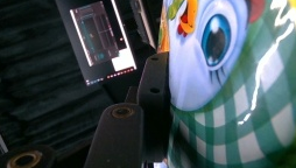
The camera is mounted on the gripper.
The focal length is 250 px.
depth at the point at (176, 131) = 0.09 m
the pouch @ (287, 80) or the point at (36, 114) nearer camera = the pouch @ (287, 80)
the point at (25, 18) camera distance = 2.17 m
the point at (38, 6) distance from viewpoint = 2.14 m
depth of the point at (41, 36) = 2.21 m
